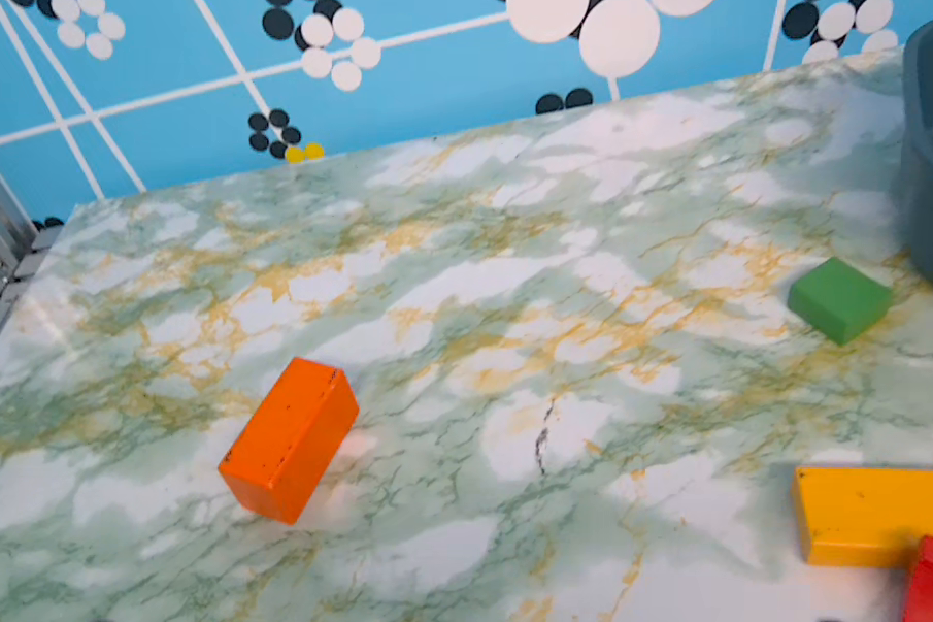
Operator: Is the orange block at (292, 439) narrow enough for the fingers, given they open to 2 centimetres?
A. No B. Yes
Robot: A
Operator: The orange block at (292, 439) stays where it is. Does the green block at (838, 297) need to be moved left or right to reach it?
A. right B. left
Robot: B
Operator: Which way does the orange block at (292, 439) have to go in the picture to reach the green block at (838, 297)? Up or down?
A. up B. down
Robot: A
